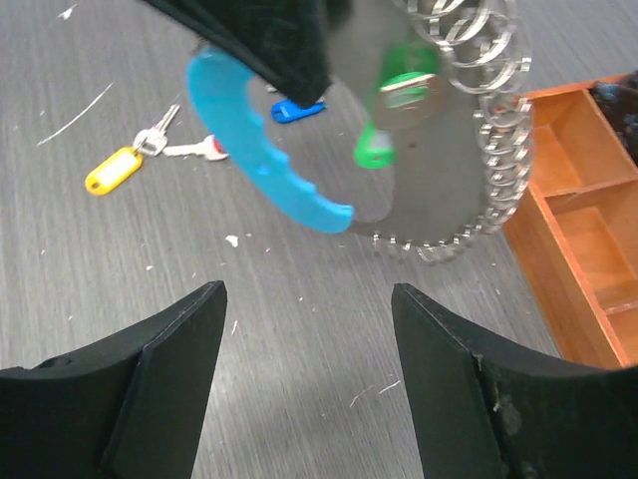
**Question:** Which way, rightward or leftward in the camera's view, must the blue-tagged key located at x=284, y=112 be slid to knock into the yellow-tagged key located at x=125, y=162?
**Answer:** leftward

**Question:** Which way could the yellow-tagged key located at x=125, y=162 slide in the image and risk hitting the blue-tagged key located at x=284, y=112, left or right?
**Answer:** right

